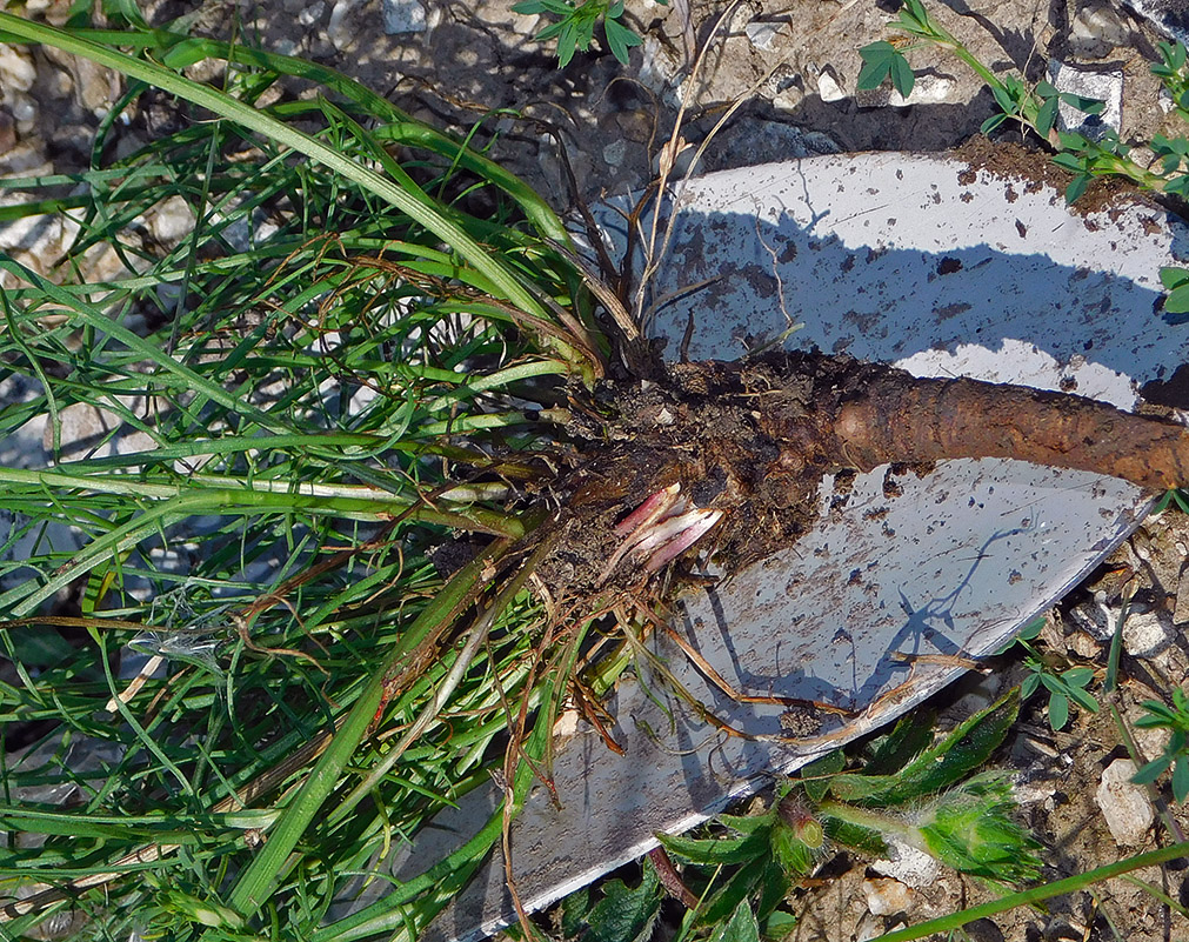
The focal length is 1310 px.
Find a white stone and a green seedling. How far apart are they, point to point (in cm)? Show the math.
White stone: pixel (917, 95), depth ≈ 28.5 cm
Green seedling: pixel (1055, 681), depth ≈ 25.2 cm
Gap across the image ≈ 12.4 cm
Depth gap = 28.5 − 25.2 = 3.3 cm
Distance = √(gap across the image² + depth gap²) = √(12.4² + 3.3²) = 12.8 cm
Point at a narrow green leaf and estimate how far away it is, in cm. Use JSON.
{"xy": [935, 760], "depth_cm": 25.2}
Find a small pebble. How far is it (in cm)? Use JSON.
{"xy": [1124, 804], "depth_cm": 25.8}
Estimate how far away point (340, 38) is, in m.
0.31
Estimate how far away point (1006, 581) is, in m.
0.24
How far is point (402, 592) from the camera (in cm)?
27.0
